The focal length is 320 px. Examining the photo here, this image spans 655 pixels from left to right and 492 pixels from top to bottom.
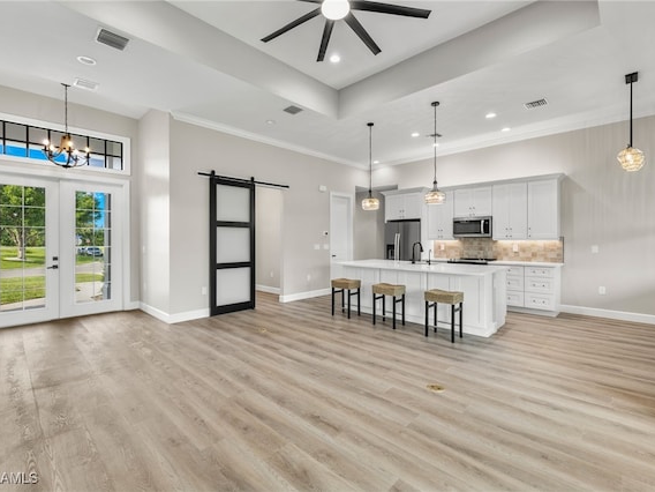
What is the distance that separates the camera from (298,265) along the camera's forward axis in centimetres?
681

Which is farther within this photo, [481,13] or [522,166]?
[522,166]

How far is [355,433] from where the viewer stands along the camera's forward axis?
215cm

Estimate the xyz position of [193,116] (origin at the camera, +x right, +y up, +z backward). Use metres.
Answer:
(-2.16, 2.09, -5.07)

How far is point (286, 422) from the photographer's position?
2.30 m

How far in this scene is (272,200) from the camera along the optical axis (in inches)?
321

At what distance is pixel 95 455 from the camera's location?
1948mm

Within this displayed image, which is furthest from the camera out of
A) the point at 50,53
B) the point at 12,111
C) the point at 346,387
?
the point at 12,111

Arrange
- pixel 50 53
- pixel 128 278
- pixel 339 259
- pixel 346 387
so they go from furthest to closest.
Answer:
pixel 339 259 → pixel 128 278 → pixel 50 53 → pixel 346 387

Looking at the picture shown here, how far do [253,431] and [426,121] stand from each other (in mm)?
5081

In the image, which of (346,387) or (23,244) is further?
(23,244)

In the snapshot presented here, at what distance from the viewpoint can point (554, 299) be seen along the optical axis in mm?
5329

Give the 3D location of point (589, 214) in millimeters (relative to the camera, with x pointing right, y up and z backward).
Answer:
(4457, 540, -5357)

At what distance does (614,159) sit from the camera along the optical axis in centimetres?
513

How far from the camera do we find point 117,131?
18.6 feet

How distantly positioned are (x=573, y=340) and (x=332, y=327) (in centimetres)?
318

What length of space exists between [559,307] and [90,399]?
22.3 ft

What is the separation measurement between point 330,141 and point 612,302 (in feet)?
18.6

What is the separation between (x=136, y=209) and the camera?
5886mm

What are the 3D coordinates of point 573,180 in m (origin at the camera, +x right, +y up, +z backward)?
(4.29, 1.14, -5.50)

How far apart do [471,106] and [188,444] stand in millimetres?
5245

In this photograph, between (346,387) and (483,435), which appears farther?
(346,387)

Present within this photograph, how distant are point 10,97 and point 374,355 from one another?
630 cm
